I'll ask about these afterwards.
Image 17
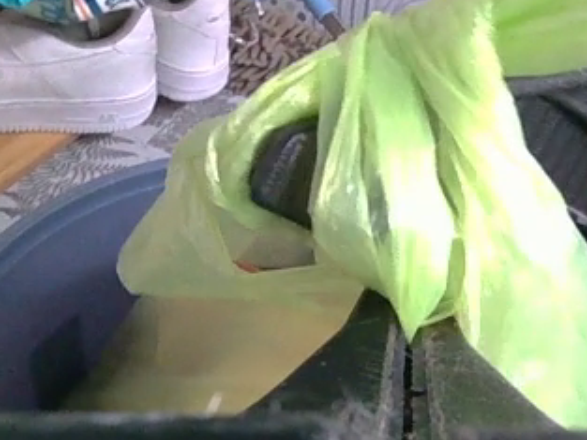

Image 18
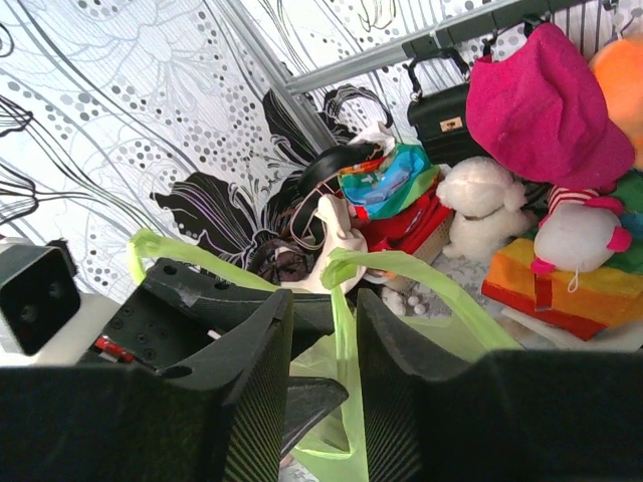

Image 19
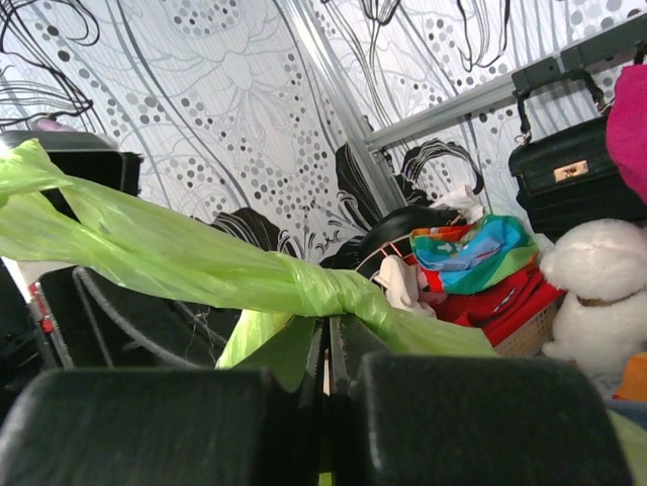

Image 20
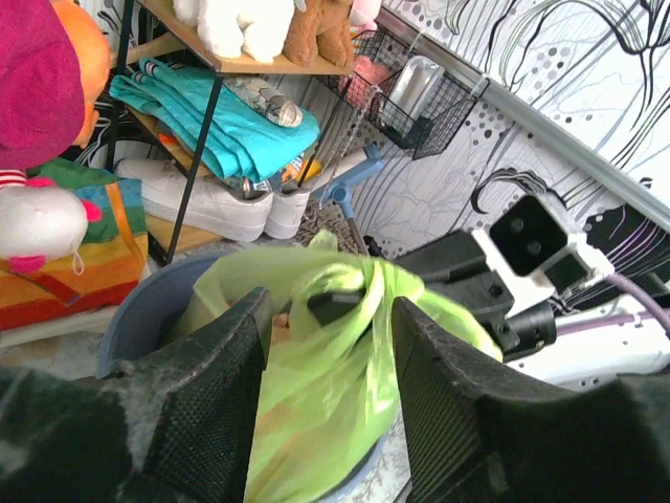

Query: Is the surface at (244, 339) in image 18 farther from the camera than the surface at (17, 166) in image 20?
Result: no
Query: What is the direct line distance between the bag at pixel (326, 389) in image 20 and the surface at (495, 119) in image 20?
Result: 72cm
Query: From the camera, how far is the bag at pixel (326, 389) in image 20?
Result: 20cm
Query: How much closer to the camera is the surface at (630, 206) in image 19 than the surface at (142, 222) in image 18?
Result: 29cm
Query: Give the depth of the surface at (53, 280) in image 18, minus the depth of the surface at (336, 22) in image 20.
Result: -43cm
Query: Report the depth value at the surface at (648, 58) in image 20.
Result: 60cm
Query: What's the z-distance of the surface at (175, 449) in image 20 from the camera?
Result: 6cm
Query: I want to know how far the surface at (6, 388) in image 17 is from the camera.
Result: 31cm
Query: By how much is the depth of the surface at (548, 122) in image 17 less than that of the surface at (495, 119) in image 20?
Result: 61cm
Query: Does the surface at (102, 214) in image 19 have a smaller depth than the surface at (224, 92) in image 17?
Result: yes
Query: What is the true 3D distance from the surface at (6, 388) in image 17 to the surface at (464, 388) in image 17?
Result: 26cm
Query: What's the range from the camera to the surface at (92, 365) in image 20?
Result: 53cm
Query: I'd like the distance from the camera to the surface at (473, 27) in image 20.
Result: 74cm
